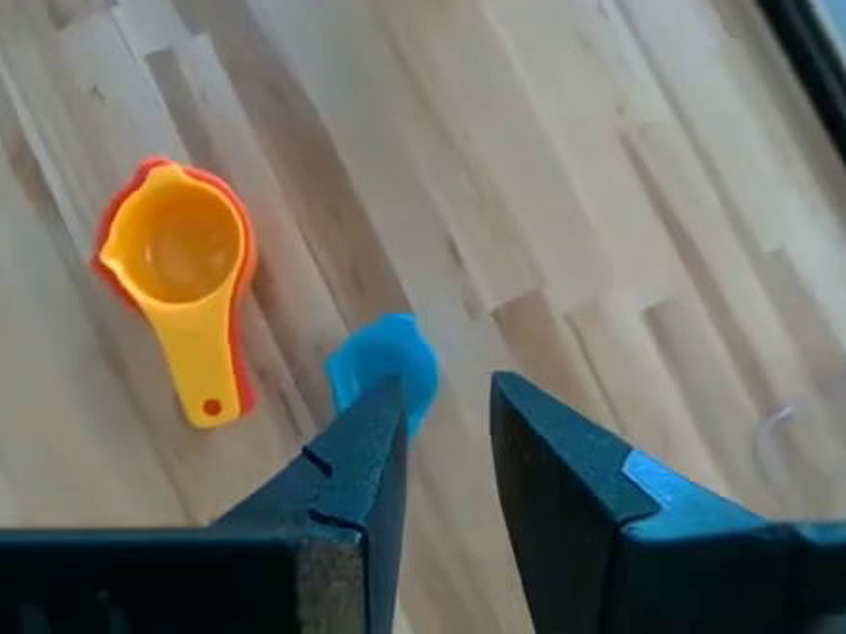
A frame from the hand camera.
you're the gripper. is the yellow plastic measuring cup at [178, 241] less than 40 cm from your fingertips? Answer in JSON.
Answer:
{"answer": true}
